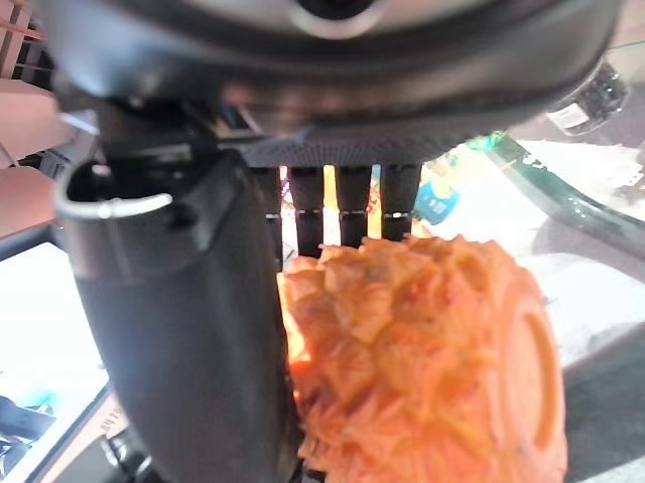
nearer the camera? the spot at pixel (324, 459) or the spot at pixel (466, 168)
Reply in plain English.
Comparing the spot at pixel (324, 459) and the spot at pixel (466, 168), the smaller distance from the camera belongs to the spot at pixel (324, 459).
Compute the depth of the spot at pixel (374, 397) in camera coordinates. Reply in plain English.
The range from the camera to the spot at pixel (374, 397) is 7.8 centimetres.
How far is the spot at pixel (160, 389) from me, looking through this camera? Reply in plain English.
The spot at pixel (160, 389) sits 5.9 centimetres from the camera.
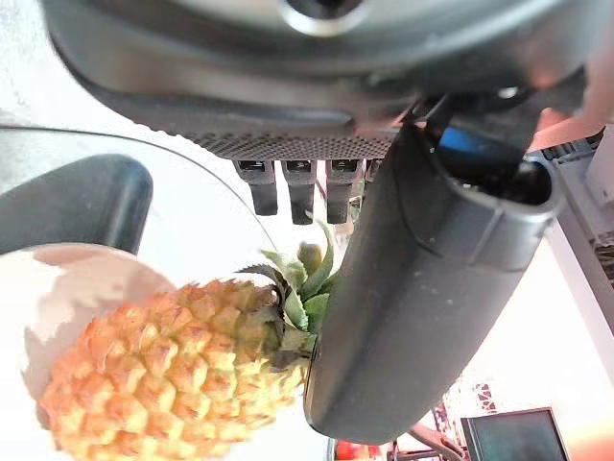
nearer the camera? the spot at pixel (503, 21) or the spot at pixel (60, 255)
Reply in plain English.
Comparing the spot at pixel (503, 21) and the spot at pixel (60, 255), the smaller distance from the camera belongs to the spot at pixel (503, 21).
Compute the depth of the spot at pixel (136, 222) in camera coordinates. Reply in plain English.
The range from the camera to the spot at pixel (136, 222) is 25.1 centimetres.
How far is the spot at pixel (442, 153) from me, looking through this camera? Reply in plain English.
The spot at pixel (442, 153) sits 5.6 centimetres from the camera.
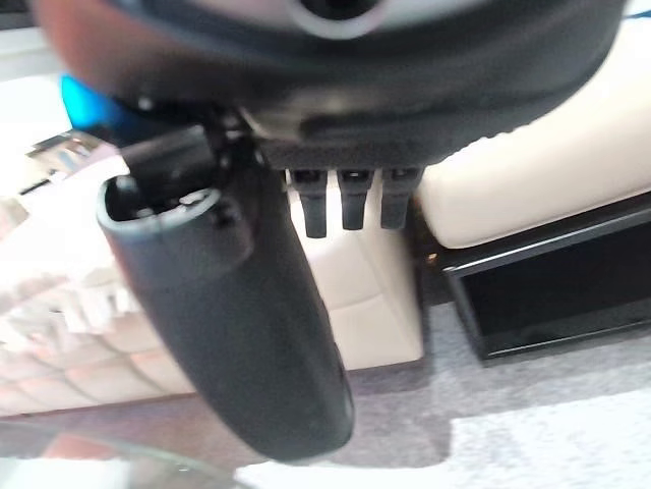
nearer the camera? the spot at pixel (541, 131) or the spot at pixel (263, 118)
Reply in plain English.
Comparing the spot at pixel (541, 131) and the spot at pixel (263, 118), the smaller distance from the camera belongs to the spot at pixel (263, 118).
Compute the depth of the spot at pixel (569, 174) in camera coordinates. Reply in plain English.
The range from the camera to the spot at pixel (569, 174) is 34.4 centimetres.
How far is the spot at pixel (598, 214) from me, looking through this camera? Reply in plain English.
The spot at pixel (598, 214) sits 36.2 centimetres from the camera.
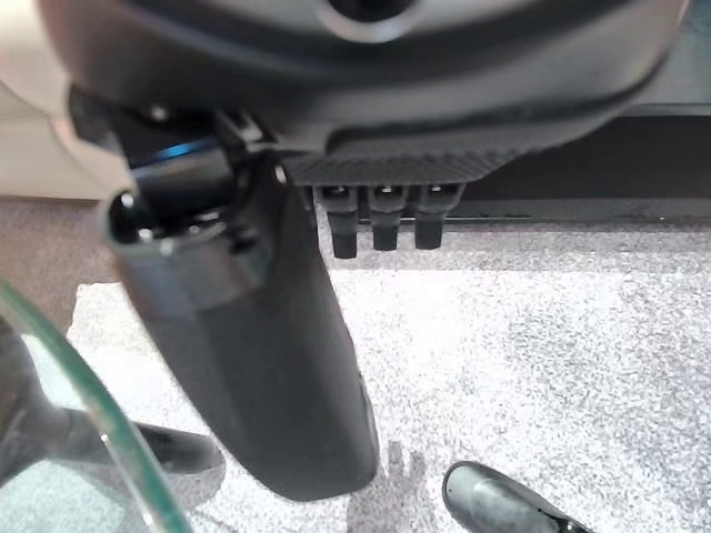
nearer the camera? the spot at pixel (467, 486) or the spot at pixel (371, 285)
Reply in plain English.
Comparing the spot at pixel (467, 486) and the spot at pixel (371, 285), the smaller distance from the camera belongs to the spot at pixel (467, 486).
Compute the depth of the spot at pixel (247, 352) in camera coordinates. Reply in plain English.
The range from the camera to the spot at pixel (247, 352) is 6.3 centimetres.
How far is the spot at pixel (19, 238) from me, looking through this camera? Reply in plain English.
The spot at pixel (19, 238) sits 61.0 centimetres from the camera.
